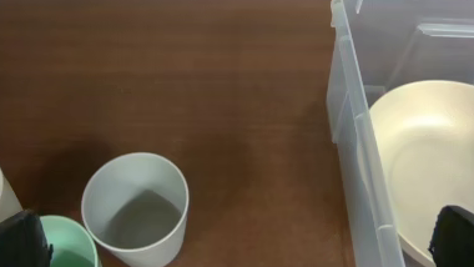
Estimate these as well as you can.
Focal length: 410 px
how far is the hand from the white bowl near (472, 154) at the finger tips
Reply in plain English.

approx 37.6 centimeters

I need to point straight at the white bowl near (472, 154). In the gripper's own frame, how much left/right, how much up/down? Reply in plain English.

You'd move 22.3 centimeters to the right and 16.1 centimeters down.

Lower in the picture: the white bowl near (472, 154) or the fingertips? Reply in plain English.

In the picture, the fingertips appear lower than the white bowl near (472, 154).

